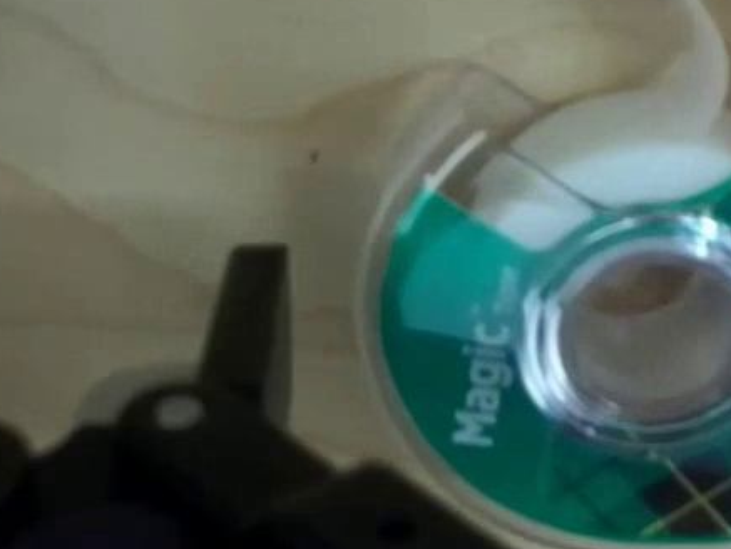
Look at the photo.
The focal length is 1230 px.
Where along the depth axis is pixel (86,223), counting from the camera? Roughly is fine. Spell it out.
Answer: seventeen centimetres
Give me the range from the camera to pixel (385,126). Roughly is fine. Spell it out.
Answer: sixteen centimetres
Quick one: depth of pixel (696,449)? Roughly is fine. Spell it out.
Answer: sixteen centimetres
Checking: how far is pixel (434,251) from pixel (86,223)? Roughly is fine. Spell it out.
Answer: five centimetres
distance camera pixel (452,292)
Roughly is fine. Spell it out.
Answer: fifteen centimetres
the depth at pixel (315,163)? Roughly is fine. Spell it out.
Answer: seventeen centimetres
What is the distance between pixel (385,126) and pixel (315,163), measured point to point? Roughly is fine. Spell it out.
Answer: one centimetre
